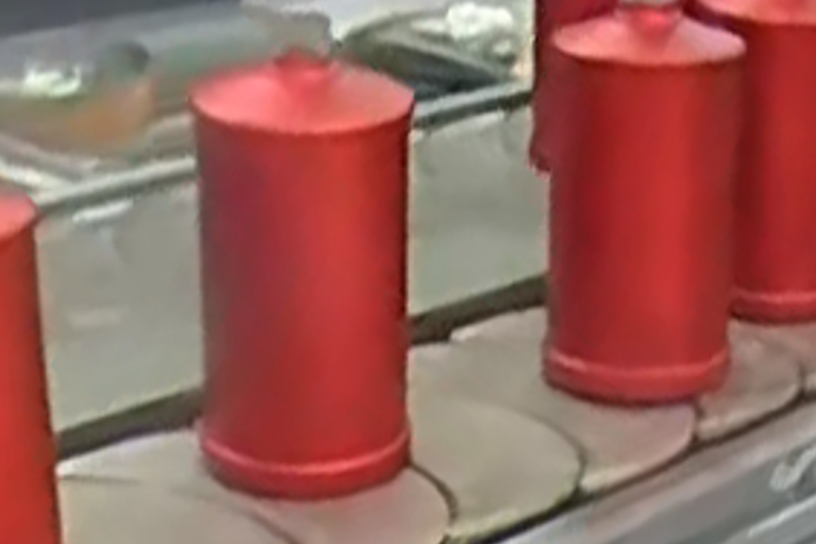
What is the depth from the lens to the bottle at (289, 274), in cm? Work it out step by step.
Opposite edges: (301, 50), (301, 498)
Actual size across the line of sight ≈ 18.5 cm
Size in the image = 498 - 50 = 448 px
Focal length ≈ 1920 px
Depth = focal length · actual size / size in the image = 1920 · 18.5 / 448 = 79.3 cm
